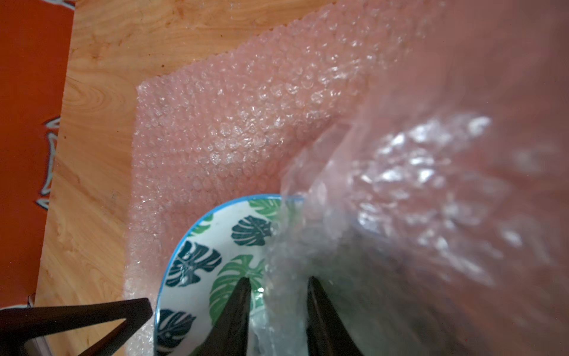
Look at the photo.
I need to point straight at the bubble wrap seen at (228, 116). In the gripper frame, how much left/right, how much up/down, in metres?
Move 0.040 m to the left and 0.057 m up.
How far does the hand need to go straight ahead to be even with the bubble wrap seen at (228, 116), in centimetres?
Still 9.1 cm.
